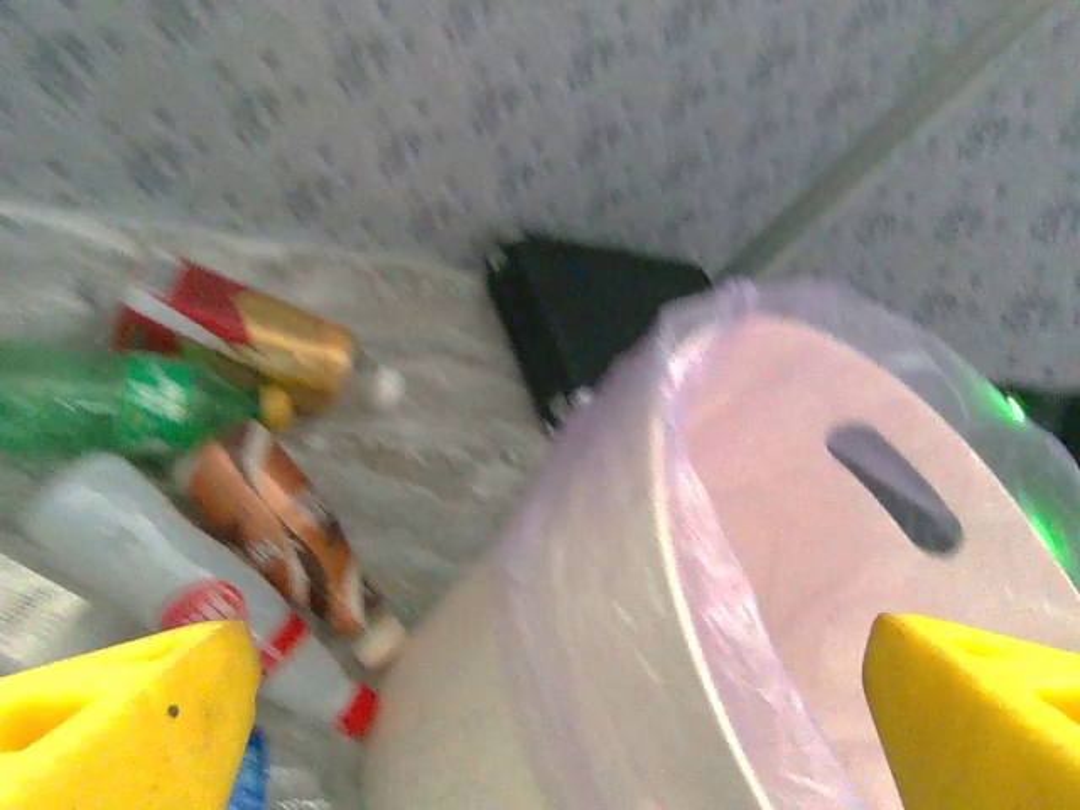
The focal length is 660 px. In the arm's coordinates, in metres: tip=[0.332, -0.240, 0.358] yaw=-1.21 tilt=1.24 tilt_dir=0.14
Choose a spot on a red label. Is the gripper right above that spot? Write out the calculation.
Red label: pixel (215, 599)
Going straight down, the gripper lands: below the picture
Error right in the picture ≈ -0.028 m
Error up in the picture ≈ 0.114 m
Picture right, in the arm's axes = (cos(yaw), sin(yaw)) = (cos(-1.21), sin(-1.21)) = (0.353, -0.936)
Picture up, in the arm's axes = (-sin(yaw), cos(yaw)) = (0.936, 0.353)
Move = error right × picture right + error up × picture up = -0.028 × (0.353, -0.936) + 0.114 × (0.936, 0.353) = (0.097, 0.066) m
New position = tip + move = (0.332, -0.240) + (0.097, 0.066) = (0.429, -0.174) m
Length of the move = √(0.097² + 0.066²) = 0.117 m
Lined up (within 0.02 m)? 0.117 ≥ 0.02, so no
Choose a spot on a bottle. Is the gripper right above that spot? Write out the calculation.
Bottle: pixel (103, 527)
Going straight down, the gripper lands: below the picture
Error right in the picture ≈ -0.089 m
Error up in the picture ≈ 0.140 m
Picture right, in the arm's axes = (cos(yaw), sin(yaw)) = (cos(-1.21), sin(-1.21)) = (0.353, -0.936)
Picture up, in the arm's axes = (-sin(yaw), cos(yaw)) = (0.936, 0.353)
Move = error right × picture right + error up × picture up = -0.089 × (0.353, -0.936) + 0.140 × (0.936, 0.353) = (0.100, 0.133) m
New position = tip + move = (0.332, -0.240) + (0.100, 0.133) = (0.432, -0.107) m
Length of the move = √(0.100² + 0.133²) = 0.166 m
Lined up (within 0.02 m)? 0.166 ≥ 0.02, so no
